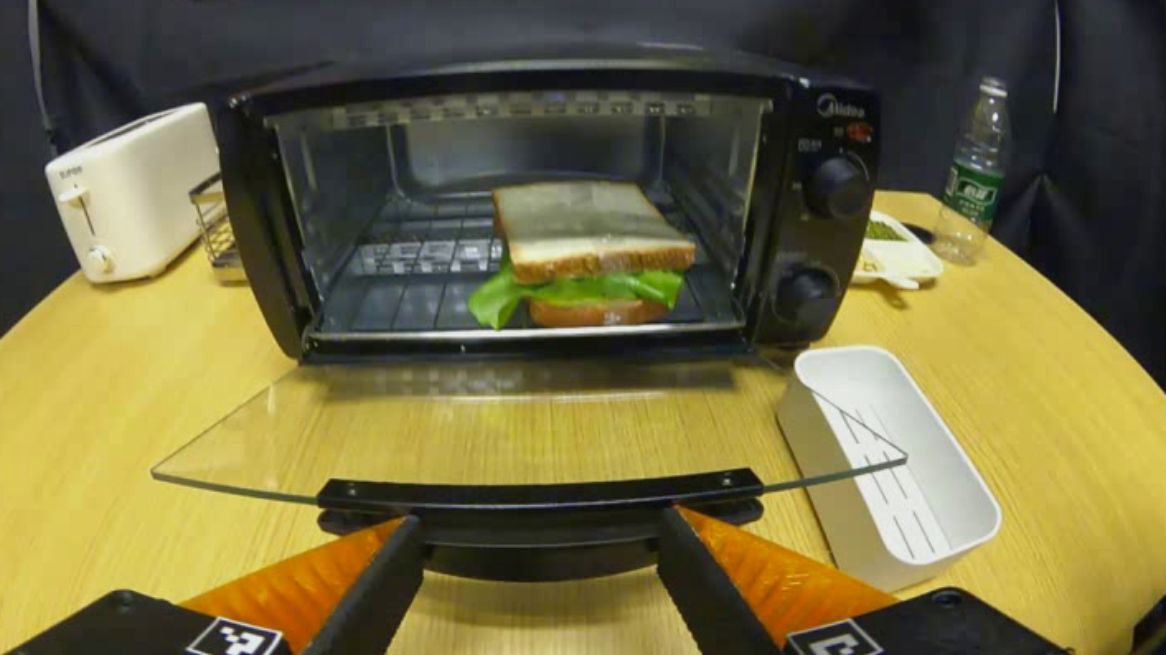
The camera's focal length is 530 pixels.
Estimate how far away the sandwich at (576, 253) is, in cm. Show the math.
True size ≈ 10.5 cm
Edge pixels: (505, 255), (695, 250)
Size in pixels = √((695 − 505)² + (255 − 250)²) = 190 px
Distance from the camera = focal length × true size / size in pixels = 530 × 10.5 / 190 = 29.3 cm
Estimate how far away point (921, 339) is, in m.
0.33
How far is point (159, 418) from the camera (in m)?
0.27
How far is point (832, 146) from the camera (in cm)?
22.8
